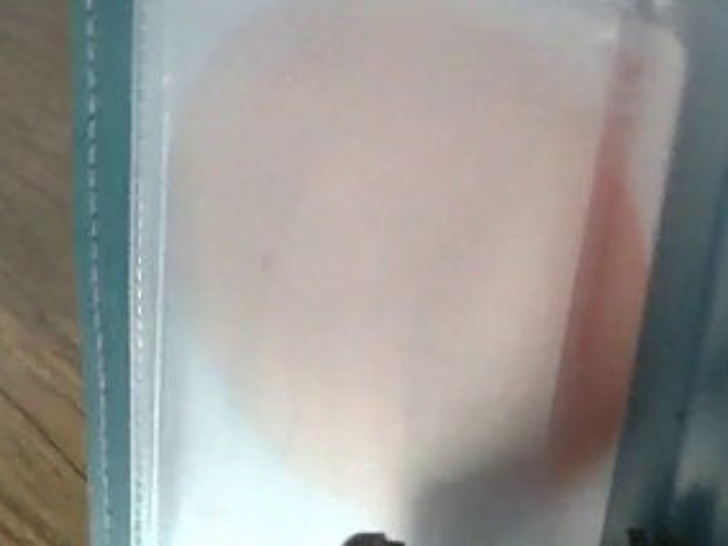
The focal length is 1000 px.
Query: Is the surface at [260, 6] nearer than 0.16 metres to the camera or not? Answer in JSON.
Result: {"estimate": true}
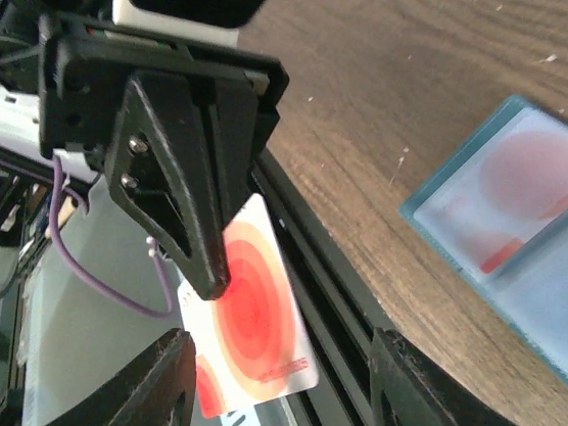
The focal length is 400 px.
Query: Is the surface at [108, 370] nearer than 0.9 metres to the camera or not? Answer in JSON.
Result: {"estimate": true}
